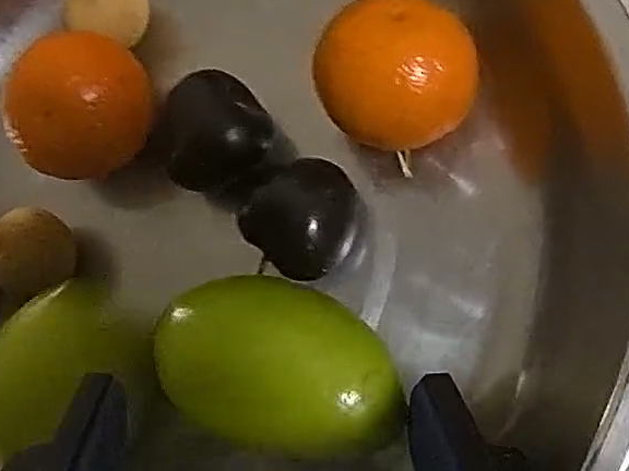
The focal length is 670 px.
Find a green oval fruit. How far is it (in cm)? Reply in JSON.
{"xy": [262, 362], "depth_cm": 11.6}
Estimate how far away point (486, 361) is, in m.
0.139
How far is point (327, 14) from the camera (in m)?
0.171
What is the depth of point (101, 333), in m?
0.142
